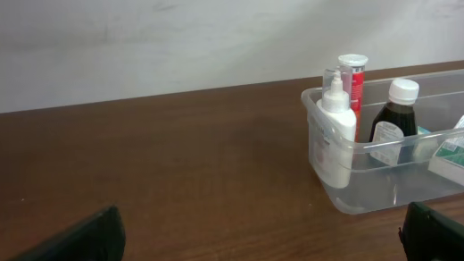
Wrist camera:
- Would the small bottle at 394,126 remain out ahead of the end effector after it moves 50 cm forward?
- No.
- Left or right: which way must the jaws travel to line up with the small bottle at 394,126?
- Right.
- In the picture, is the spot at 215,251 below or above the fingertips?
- Below.
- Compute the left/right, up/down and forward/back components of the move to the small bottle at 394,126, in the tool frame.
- Right 14.9 cm, then down 8.5 cm, then forward 22.5 cm.
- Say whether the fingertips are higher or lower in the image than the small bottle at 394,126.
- Lower.
